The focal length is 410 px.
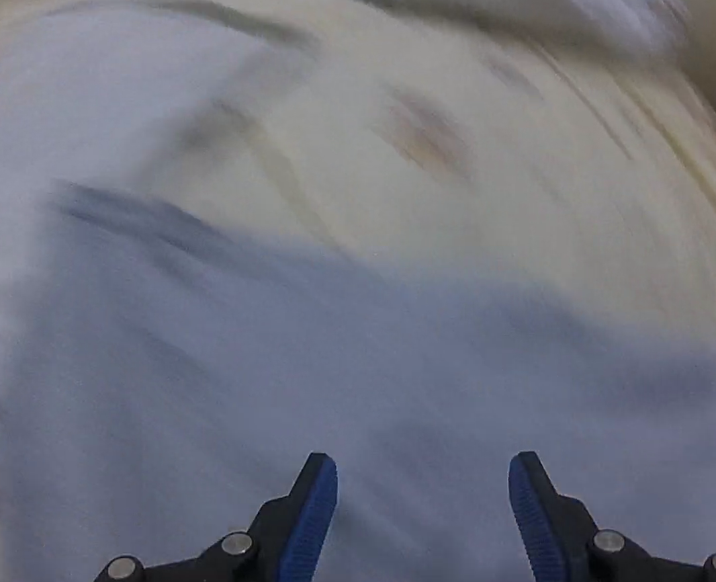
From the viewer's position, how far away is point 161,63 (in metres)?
0.227

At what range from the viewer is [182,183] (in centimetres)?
18.9

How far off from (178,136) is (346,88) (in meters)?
0.113

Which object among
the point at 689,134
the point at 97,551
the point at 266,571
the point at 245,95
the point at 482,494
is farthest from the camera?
the point at 689,134

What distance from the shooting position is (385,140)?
235mm

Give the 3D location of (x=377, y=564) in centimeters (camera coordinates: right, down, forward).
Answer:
(0.4, 9.6, 12.4)

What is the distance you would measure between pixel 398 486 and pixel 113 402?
0.111 metres

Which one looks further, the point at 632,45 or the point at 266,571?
the point at 632,45

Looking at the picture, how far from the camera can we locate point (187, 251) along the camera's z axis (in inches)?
6.69

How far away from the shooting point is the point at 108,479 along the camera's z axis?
11.7 centimetres

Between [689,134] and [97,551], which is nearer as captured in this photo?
[97,551]

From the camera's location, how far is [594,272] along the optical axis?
22.7 cm

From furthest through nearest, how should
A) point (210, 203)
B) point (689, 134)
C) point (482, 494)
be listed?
point (689, 134)
point (210, 203)
point (482, 494)

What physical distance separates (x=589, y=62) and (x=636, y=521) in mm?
504

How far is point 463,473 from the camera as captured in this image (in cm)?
14.7

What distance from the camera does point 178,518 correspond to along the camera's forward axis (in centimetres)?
11.7

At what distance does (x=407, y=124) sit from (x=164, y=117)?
147 millimetres

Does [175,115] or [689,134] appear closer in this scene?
[175,115]

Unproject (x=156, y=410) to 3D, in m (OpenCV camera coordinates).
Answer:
(-0.074, 0.040, 0.134)

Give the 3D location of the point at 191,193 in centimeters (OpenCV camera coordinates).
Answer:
(-8.1, -4.8, 18.8)

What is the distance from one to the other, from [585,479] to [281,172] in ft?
0.691

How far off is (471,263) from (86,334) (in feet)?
0.584

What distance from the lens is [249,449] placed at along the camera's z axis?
5.34 inches
